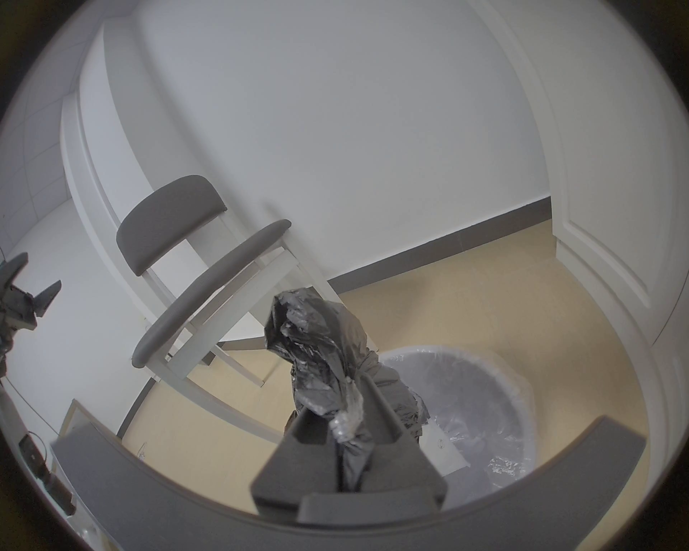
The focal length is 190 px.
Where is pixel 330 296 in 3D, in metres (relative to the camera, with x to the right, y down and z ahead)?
(-0.031, 0.047, 0.427)

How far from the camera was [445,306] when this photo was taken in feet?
1.678

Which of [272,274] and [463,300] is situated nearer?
[272,274]

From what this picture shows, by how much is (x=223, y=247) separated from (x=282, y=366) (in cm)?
54.8

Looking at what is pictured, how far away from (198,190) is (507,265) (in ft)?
3.459

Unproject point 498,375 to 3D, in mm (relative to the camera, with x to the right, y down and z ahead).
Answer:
(144, 93, 129)

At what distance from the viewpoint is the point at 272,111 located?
0.490 metres

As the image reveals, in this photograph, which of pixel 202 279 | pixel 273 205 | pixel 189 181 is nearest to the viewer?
pixel 202 279

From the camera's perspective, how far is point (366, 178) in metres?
0.584

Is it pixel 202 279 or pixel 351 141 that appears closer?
pixel 202 279

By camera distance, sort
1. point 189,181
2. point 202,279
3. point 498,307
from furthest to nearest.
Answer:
1. point 189,181
2. point 498,307
3. point 202,279

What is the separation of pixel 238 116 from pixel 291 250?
0.651m

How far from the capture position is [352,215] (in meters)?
0.675

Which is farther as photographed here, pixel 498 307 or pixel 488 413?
pixel 498 307

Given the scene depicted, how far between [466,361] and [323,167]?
66.3 centimetres

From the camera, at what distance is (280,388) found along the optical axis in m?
0.594

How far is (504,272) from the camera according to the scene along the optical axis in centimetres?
46.0

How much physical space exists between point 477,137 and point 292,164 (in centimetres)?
63.0

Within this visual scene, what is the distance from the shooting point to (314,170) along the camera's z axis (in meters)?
0.601

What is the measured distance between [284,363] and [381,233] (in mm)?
650

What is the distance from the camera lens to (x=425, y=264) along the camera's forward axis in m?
0.717

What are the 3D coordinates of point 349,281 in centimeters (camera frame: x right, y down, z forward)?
(2.5, 2.7, 85.5)

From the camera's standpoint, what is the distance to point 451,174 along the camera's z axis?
50.6 centimetres
